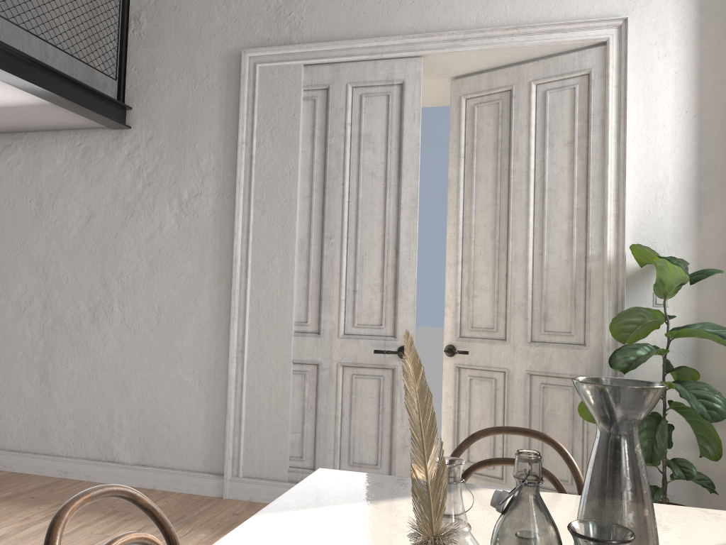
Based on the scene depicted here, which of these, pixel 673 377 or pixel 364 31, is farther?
pixel 364 31

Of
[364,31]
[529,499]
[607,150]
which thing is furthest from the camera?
[364,31]

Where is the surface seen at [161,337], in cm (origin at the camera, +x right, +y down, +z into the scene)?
(-137, 40, 426)

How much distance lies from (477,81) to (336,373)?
2104mm

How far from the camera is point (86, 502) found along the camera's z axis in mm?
1065

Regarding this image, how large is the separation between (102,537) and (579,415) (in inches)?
102

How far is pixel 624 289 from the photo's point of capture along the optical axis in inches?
136

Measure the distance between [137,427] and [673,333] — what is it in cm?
335

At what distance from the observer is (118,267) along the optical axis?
4.38 meters

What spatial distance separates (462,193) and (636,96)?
1170 millimetres

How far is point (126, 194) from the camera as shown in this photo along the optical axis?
439 cm

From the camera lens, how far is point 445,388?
4136 mm

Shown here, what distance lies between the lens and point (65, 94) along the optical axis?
12.6ft

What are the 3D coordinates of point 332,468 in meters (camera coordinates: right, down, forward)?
(-0.19, 1.18, 3.91)

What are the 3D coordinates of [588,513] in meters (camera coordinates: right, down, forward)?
(0.29, 0.30, 0.81)

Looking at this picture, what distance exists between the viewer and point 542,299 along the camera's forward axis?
3770 mm

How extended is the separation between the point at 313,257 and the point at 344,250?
0.22 meters

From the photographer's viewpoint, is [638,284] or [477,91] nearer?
[638,284]

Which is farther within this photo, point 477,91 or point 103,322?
point 103,322

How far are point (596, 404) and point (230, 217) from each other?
3607 mm

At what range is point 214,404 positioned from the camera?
4.13 metres

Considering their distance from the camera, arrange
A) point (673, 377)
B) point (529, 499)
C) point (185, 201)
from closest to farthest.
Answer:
point (529, 499)
point (673, 377)
point (185, 201)

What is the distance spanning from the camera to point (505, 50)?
3.79 metres
